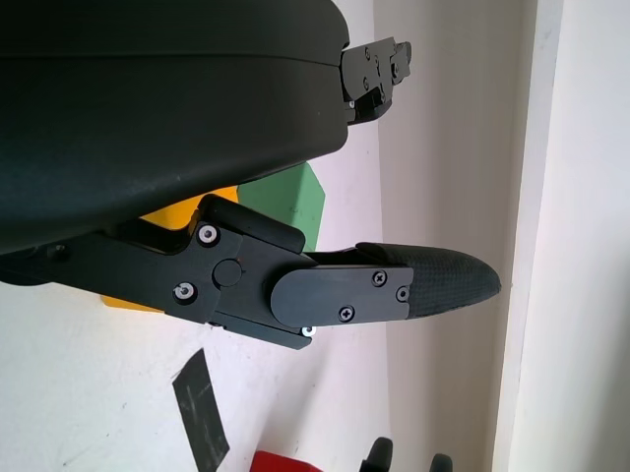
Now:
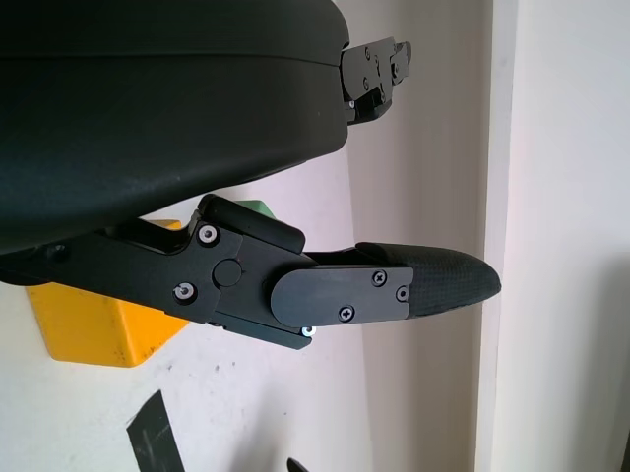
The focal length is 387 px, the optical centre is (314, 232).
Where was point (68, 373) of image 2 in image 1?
[120, 321]
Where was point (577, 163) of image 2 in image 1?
[621, 142]
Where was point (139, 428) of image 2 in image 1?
[183, 383]
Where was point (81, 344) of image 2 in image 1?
hidden
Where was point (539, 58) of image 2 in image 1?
[588, 28]
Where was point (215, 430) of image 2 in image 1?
[250, 394]
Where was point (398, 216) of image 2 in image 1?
[427, 195]
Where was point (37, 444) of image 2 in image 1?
[94, 388]
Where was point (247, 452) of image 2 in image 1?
[279, 419]
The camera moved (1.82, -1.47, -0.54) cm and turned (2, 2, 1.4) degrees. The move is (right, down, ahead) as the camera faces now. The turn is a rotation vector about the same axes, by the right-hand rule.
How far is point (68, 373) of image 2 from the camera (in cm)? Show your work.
Same point in image 1: (120, 321)
Lens distortion: small
With the camera's turn undone = (120, 321) rotated by (-2, -2, -1.4) degrees = (103, 342)
Parallax in x = 103 - 68 = 35 px
Pixels from centre = 103 - 314 = -211 px
Depth = (focal length * move right - pixels from centre * move ahead) / parallax = (387 * 1.82 - (-211) * (-0.54)) / 35 = (704.34 - 113.94) / 35 = 590.4 / 35 = 16.9 cm
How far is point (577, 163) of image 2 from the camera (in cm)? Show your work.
Same point in image 1: (621, 142)
Lens distortion: small
With the camera's turn undone = (621, 142) rotated by (-2, -2, -1.4) degrees = (595, 151)
Parallax in x = 595 - 577 = 18 px
Pixels from centre = 595 - 314 = 281 px
Depth = (focal length * move right - pixels from centre * move ahead) / parallax = (387 * 1.82 - 281 * (-0.54)) / 18 = (704.34 - (-151.74)) / 18 = 856.08 / 18 = 47.6 cm
